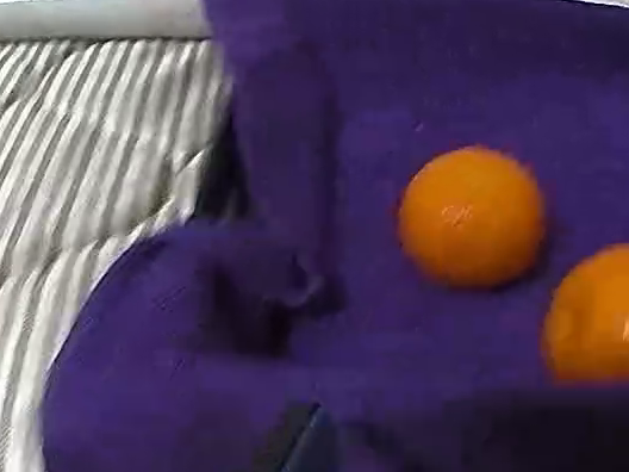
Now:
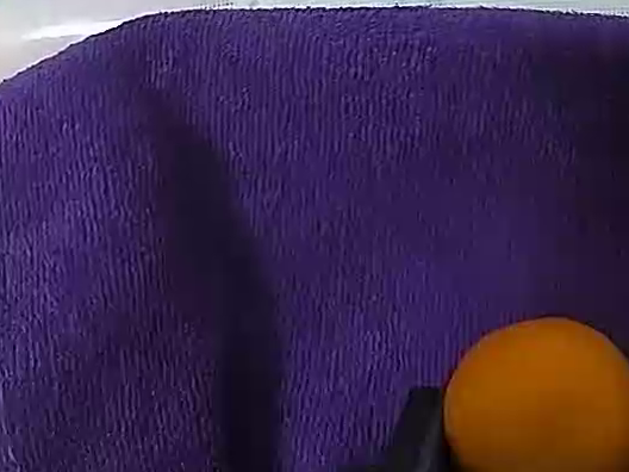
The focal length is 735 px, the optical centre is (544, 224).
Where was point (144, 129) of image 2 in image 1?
[289, 5]
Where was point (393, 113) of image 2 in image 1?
[399, 23]
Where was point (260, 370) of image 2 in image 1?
[331, 112]
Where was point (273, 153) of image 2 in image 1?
[342, 33]
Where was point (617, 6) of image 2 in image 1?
out of view
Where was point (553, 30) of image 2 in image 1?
out of view
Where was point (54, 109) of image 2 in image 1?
out of view
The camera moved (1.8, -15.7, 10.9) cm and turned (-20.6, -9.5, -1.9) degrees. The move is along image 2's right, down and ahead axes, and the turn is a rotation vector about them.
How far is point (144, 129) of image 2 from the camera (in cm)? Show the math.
In image 1: (289, 5)
Lens distortion: too large to triangulate
Estimated depth ≈ 11.4 cm
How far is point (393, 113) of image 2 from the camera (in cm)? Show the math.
In image 1: (399, 23)
Lens distortion: too large to triangulate
Estimated depth ≈ 13.2 cm
